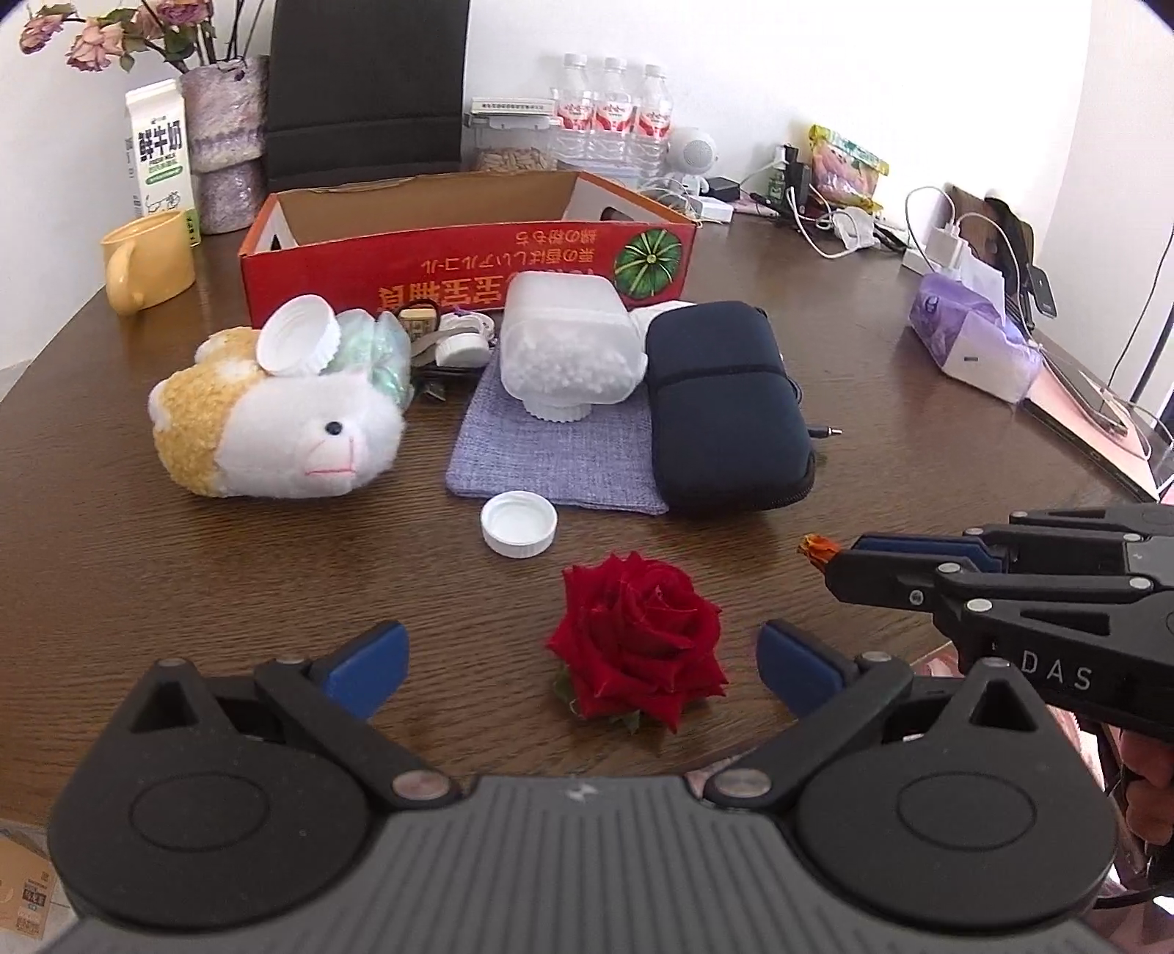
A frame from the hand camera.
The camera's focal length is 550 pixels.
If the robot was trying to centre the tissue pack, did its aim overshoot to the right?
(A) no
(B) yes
(A)
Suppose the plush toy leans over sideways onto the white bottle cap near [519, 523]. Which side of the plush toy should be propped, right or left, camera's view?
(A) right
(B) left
(A)
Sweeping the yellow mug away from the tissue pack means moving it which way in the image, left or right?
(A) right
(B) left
(B)
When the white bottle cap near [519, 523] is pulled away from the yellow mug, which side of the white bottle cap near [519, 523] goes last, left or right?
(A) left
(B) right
(A)
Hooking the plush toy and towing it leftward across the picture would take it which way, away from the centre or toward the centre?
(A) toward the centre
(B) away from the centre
(B)
